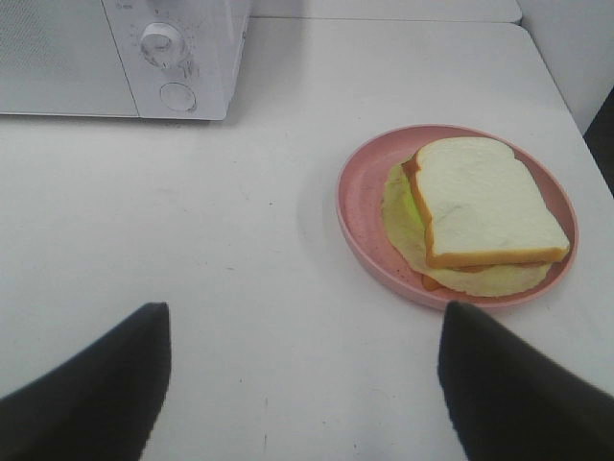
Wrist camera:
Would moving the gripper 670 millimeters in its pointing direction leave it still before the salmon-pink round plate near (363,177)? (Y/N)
N
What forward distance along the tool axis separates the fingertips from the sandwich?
Something like 257 millimeters.
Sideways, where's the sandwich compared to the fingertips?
Close to 135 millimeters to the right.
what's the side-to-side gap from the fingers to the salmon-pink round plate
Should be 63 millimeters to the right.
